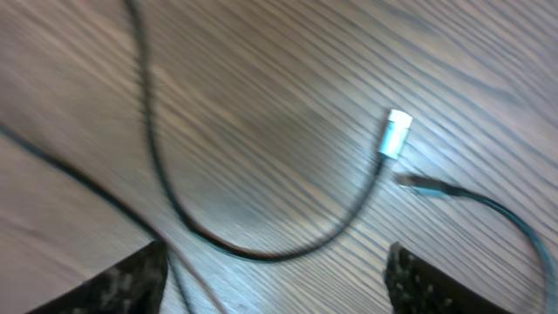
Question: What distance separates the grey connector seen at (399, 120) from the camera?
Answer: 18.2 centimeters

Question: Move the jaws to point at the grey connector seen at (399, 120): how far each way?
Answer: 7.8 centimeters to the right and 1.3 centimeters up

